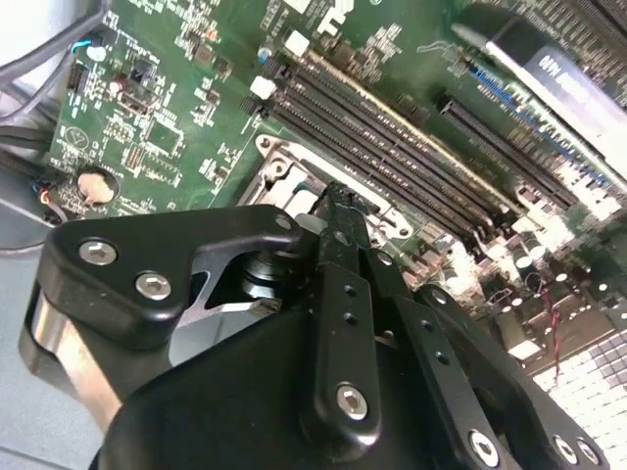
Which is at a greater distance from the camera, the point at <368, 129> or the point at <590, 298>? the point at <590, 298>
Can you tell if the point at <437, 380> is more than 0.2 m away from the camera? no
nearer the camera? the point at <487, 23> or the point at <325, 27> the point at <487, 23>
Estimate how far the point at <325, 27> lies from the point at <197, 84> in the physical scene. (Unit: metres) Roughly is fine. 0.07 m
